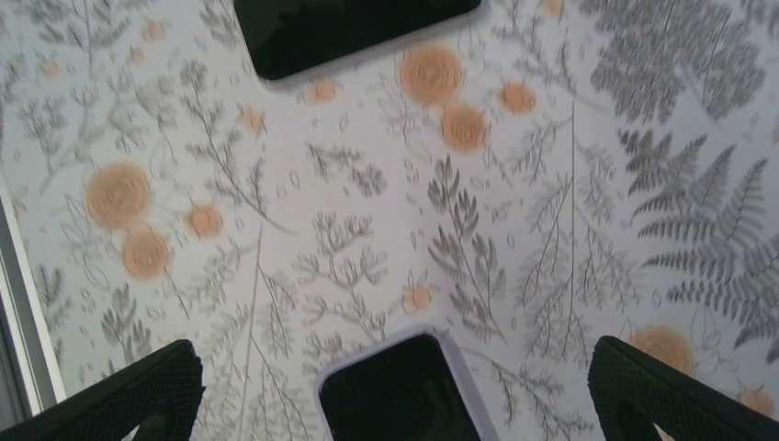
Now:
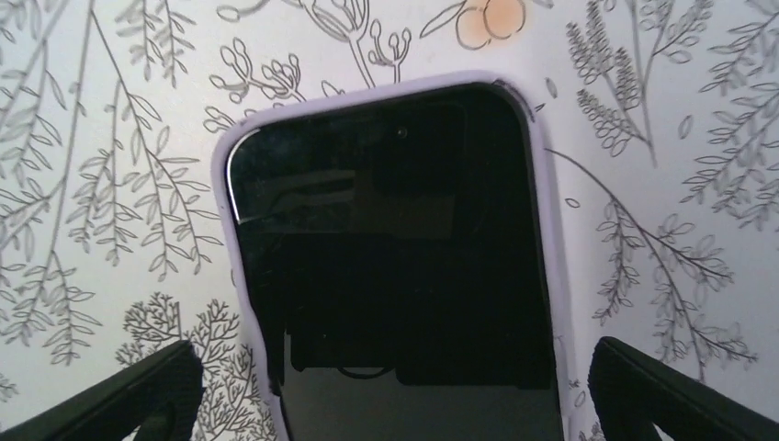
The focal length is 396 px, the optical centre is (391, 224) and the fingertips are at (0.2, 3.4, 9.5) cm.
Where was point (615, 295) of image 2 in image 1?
[511, 409]
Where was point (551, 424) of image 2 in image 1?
out of view
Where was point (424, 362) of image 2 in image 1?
out of view
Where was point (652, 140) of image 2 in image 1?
[501, 333]
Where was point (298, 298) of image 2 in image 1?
out of view
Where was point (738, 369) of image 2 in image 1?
[586, 433]
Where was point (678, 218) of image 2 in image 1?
[526, 365]
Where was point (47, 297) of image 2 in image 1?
out of view
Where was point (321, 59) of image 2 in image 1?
[348, 333]
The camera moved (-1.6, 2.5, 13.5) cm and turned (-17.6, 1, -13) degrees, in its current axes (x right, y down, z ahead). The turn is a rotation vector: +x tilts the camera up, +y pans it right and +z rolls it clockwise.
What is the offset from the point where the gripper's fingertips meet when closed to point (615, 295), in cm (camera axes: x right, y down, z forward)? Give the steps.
In image 1: (511, 409)
Lens distortion: small
With the camera's turn undone = (511, 409) rotated by (17.6, -1, 13) degrees = (465, 295)
Disparity in x = 465 − 615 = -150 px
Pixels from centre = 465 − 391 = 74 px
Depth = (focal length × move right − pixels from centre × move ahead) ÷ disparity = (396 × (-1.6) − 74 × 13.5) ÷ (-150) = (-633.6 − 999) ÷ (-150) = -1632.6 ÷ (-150) = 10.9 cm
Right of the camera = (x − centre x) × depth ÷ focal length = (615 − 391) × 10.9 ÷ 396 = 6.2 cm
Down from the camera = (y − centre y) × depth ÷ focal length = (295 − 224) × 10.9 ÷ 396 = 2.0 cm
From the fingertips = (right, down, depth) − fingertips = (6.2, 2.0, 10.9) − (0.2, 3.4, 9.5) = (6.0, -1.4, 1.4) cm
Between the fingers? no
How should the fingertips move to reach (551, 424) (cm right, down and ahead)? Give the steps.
In image 1: out of view, so can't triangulate
Estimated depth ≈ 11.3 cm
Right of the camera = (x − centre x) × depth ÷ focal length = (551 − 391) × 11.3 ÷ 396 = 4.6 cm
Down from the camera = (y − centre y) × depth ÷ focal length = (424 − 224) × 11.3 ÷ 396 = 5.7 cm
From the fingertips = (right, down, depth) − fingertips = (4.6, 5.7, 11.3) − (0.2, 3.4, 9.5) = (4.4, 2.3, 1.8) cm
Between the fingers? no
